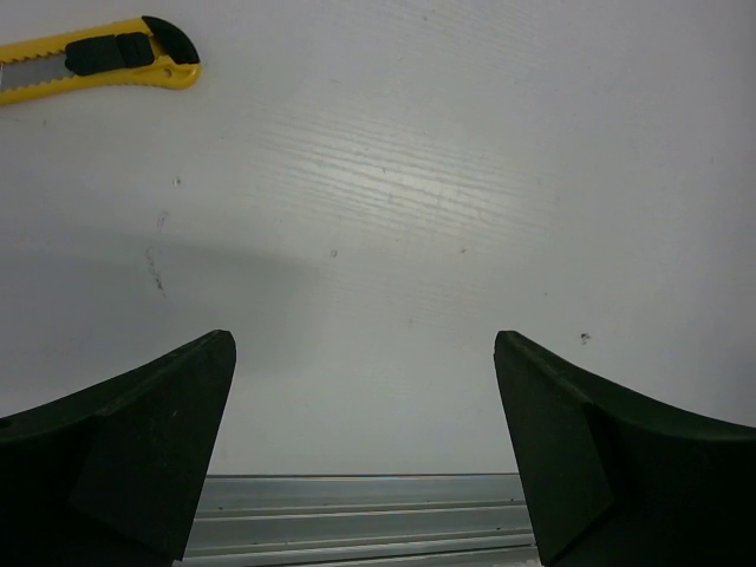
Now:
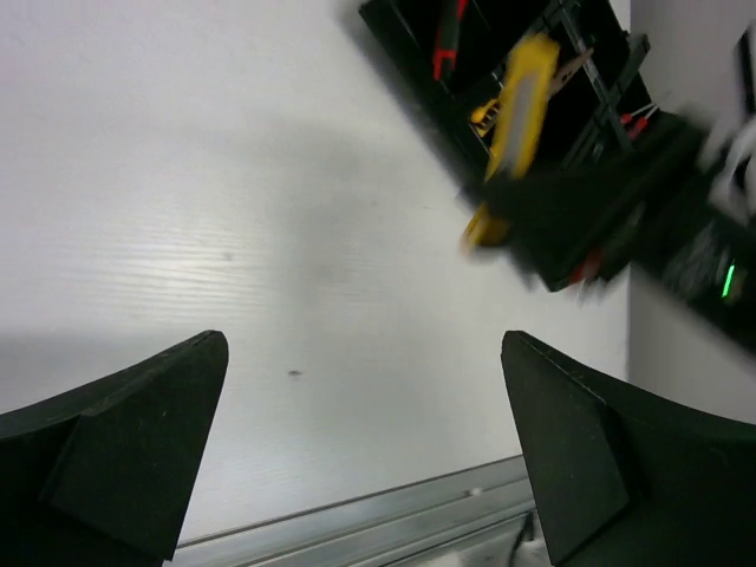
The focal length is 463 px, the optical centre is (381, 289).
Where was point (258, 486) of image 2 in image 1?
hidden
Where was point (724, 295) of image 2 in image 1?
moved
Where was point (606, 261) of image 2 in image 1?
moved
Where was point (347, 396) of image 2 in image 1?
[625, 371]
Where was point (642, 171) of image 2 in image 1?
out of view
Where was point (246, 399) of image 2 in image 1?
hidden
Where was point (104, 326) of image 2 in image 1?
[437, 257]
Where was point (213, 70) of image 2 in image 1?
out of view
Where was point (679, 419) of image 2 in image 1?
on the gripper
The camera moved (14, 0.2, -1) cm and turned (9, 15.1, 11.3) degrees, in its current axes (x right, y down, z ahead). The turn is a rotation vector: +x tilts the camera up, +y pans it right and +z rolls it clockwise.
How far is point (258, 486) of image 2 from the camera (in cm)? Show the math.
In image 1: hidden, so can't triangulate
Depth by eye ≈ 36.3 cm
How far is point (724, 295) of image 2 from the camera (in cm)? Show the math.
In image 1: it moved, so can't triangulate
Depth by eye ≈ 22.3 cm
